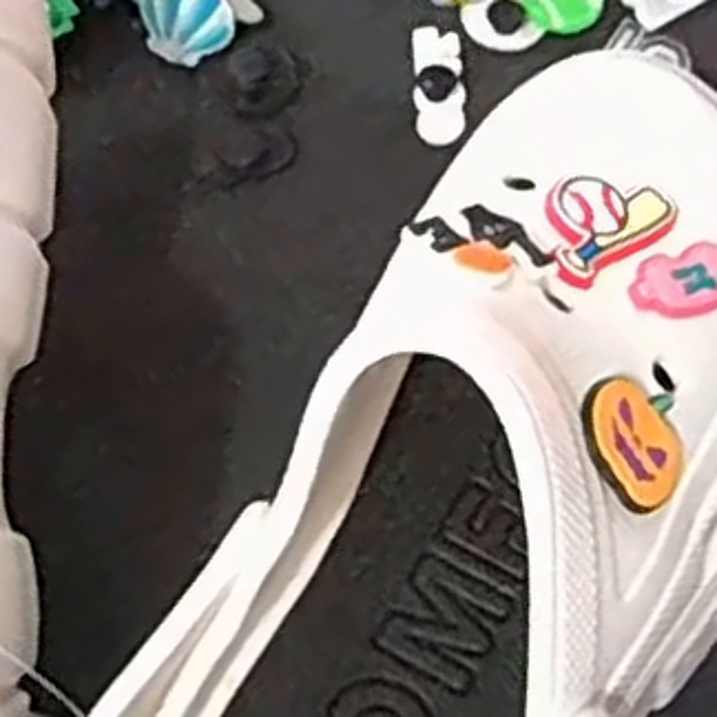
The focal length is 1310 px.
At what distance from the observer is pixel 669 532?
258 mm

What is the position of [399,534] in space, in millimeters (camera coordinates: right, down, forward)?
(9, 39, 286)

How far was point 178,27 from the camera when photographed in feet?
1.31

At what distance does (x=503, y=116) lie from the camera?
0.31m

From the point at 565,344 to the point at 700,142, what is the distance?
7.1 cm

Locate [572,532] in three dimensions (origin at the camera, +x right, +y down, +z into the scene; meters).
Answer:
(0.039, 0.032, 0.236)

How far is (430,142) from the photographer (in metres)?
0.39

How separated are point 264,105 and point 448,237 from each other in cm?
14.4

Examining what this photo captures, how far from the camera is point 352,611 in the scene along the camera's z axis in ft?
0.91

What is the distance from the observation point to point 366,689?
0.27 m

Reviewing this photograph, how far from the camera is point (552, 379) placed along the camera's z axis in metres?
0.24

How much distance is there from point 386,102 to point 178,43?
0.07 metres

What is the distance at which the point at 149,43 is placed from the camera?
0.40 m

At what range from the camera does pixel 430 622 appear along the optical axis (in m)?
0.28

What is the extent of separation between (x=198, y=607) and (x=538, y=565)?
2.62 inches

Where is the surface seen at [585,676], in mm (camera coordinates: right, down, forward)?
(43, 60, 240)

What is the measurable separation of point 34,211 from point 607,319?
0.14 meters

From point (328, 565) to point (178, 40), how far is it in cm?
18.9
